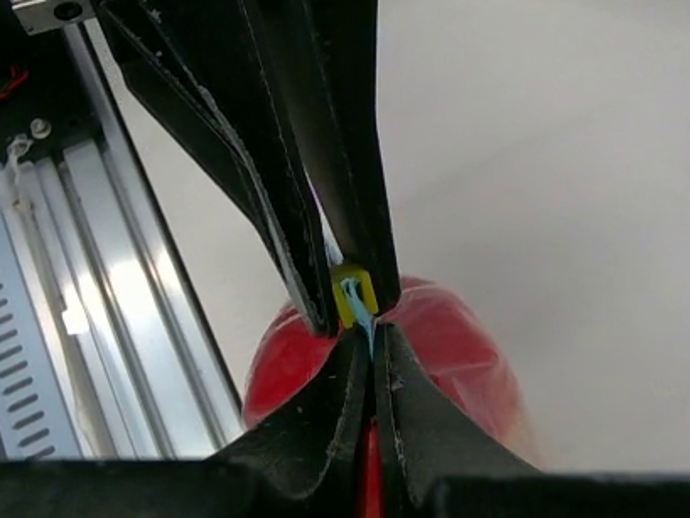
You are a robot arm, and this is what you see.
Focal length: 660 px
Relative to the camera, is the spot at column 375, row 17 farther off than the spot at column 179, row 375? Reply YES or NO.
NO.

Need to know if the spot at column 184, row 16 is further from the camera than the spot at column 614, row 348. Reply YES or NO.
NO.

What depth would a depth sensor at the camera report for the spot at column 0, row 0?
16.5 inches.

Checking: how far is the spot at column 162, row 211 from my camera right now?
About 17.1 inches from the camera.

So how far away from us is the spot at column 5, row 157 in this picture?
The camera is 17.7 inches from the spot at column 5, row 157.

